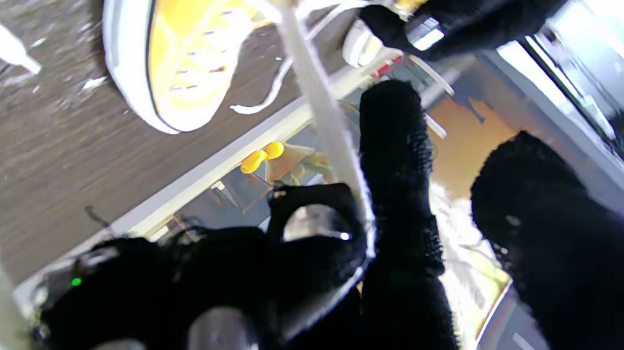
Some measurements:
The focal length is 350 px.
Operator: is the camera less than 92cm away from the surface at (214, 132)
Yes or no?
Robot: Yes
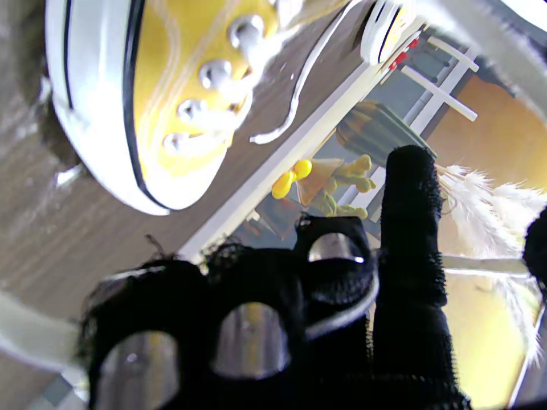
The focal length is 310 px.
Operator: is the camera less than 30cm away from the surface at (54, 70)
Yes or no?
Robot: Yes
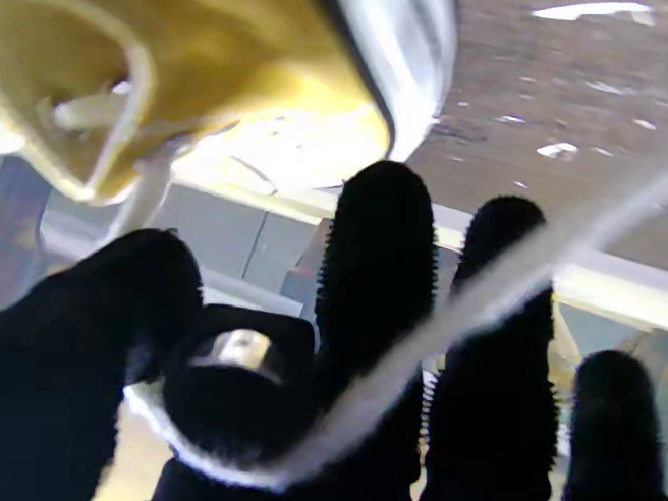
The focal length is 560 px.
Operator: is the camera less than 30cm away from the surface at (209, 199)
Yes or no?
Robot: No
